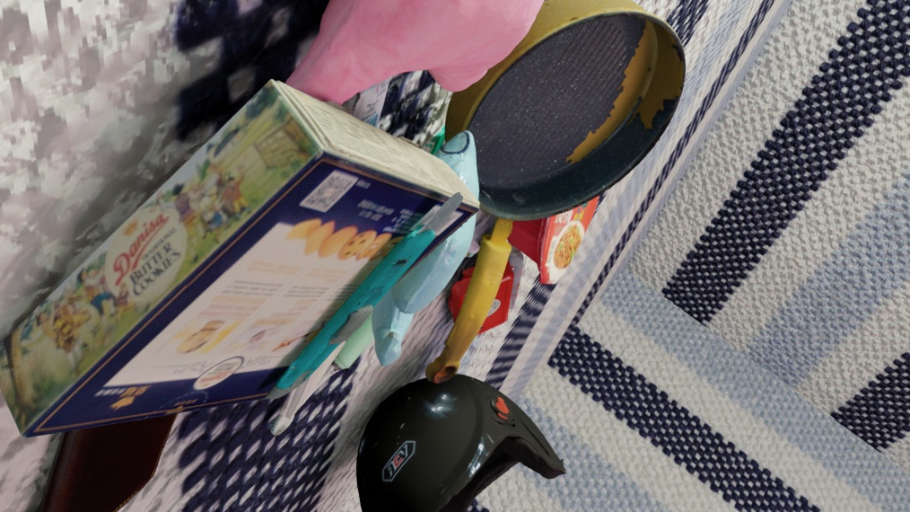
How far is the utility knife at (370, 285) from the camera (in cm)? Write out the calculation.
Edges: (459, 192), (280, 397)
Physical size across the line of sight ~ 14.7 cm
Size in pixels = sqrt((459 - 280)**2 + (397 - 192)**2) = 272 px
Focal length ~ 820 px
Distance from the camera = focal length * physical size / size in pixels = 820 * 14.7 / 272 = 44.3 cm
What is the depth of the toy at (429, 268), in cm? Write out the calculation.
Edges: (472, 134), (382, 365)
Physical size across the line of sight ~ 16.8 cm
Size in pixels = sqrt((472 - 382)**2 + (365 - 134)**2) = 248 px
Distance from the camera = focal length * physical size / size in pixels = 820 * 16.8 / 248 = 55.5 cm
